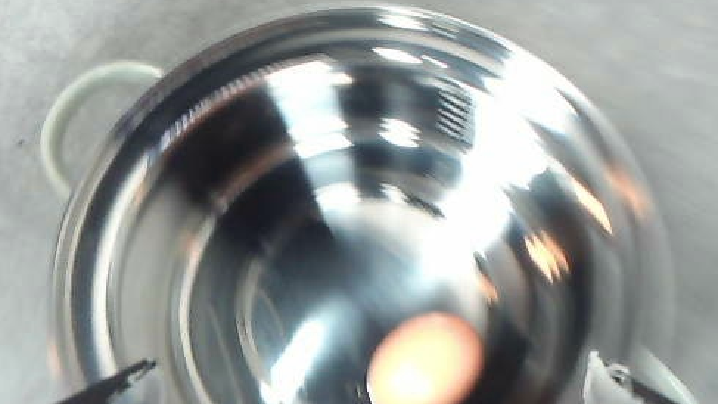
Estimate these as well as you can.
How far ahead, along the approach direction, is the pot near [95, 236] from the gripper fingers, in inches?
5.4 in along the approach axis.
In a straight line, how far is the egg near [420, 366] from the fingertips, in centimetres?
About 20.8 cm straight-line.
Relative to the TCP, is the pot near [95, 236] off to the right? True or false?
False
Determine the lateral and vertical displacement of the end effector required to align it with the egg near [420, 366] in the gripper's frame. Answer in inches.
It's 0.7 in right and 4.2 in down in the gripper's frame.
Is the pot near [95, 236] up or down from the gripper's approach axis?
Move down.
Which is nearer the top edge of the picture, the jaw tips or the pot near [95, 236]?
The pot near [95, 236] is nearer the top of the picture than the jaw tips.
